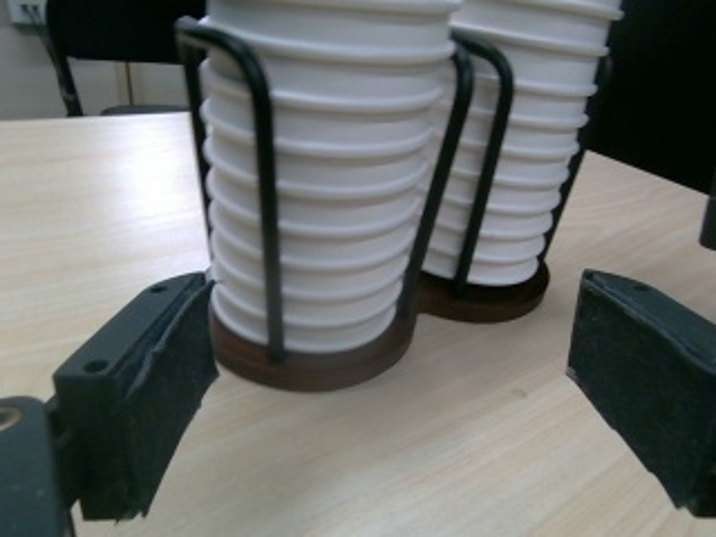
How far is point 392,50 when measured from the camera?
143mm

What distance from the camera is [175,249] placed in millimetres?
279

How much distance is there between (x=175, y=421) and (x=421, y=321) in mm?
181

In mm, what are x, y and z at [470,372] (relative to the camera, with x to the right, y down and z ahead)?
(51, 47, 223)

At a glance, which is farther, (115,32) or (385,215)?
(115,32)

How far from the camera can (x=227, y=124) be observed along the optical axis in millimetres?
161

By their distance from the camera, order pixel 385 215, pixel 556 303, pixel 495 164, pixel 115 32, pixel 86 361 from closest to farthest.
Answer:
pixel 86 361 < pixel 385 215 < pixel 495 164 < pixel 556 303 < pixel 115 32

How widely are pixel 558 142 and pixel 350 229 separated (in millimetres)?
117

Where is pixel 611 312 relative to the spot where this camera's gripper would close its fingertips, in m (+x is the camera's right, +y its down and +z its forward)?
(0.038, 0.000, -0.027)

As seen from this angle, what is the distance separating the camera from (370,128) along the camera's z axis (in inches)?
6.10

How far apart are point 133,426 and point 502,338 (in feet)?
0.68

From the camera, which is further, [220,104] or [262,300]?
[262,300]

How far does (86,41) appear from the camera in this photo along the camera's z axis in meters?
0.87

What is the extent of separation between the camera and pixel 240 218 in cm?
17.5

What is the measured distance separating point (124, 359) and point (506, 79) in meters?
0.18

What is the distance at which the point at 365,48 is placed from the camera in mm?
140

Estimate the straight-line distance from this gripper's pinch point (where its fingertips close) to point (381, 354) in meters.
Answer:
0.10

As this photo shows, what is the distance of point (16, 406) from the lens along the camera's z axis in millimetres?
63

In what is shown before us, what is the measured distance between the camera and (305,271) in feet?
0.59

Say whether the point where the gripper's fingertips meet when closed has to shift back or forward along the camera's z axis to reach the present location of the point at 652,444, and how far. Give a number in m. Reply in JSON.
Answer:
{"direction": "back", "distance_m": 0.036}

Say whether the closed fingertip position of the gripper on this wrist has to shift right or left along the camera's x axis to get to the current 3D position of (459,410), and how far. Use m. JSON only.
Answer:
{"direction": "right", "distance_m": 0.035}

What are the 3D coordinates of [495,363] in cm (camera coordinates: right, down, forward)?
(6.4, 4.5, 23.0)

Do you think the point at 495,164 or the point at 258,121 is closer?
the point at 258,121

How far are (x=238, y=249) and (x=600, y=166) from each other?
46.7cm

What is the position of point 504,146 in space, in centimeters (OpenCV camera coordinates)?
(6.5, -5.4, 21.8)

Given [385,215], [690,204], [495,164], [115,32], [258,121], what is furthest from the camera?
[115,32]

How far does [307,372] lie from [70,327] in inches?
4.37
